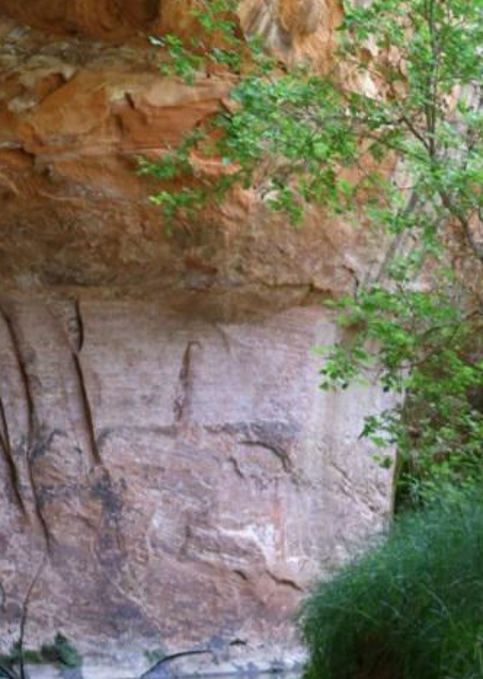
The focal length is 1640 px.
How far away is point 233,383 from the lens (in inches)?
671

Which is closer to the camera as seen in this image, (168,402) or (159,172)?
(159,172)

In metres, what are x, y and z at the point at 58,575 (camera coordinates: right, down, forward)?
(-1.79, 2.31, 16.17)

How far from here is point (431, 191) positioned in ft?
30.3

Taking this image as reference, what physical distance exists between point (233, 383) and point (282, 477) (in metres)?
1.10

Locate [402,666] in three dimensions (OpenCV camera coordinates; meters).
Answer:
(0.90, 1.84, 9.35)

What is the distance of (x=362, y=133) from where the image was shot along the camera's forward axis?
9868 millimetres

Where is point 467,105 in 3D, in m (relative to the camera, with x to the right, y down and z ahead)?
(1.31, -1.36, 9.57)

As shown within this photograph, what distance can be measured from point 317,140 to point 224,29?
1.32 metres

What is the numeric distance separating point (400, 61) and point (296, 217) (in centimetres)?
126

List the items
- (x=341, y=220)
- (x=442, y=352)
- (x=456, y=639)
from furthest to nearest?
1. (x=341, y=220)
2. (x=442, y=352)
3. (x=456, y=639)

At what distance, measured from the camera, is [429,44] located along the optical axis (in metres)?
9.33

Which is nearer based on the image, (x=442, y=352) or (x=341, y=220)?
(x=442, y=352)

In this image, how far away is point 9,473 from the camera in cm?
1646

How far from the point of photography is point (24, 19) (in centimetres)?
1361

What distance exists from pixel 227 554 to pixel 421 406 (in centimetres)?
532

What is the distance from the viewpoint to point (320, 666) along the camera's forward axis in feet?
34.7

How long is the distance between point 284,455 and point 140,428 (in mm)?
1547

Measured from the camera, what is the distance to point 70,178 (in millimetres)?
15432

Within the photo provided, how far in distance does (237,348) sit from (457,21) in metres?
7.77

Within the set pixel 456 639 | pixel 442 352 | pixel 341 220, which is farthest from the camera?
pixel 341 220

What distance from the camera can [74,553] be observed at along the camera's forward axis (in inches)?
643

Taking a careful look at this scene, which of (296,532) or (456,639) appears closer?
(456,639)
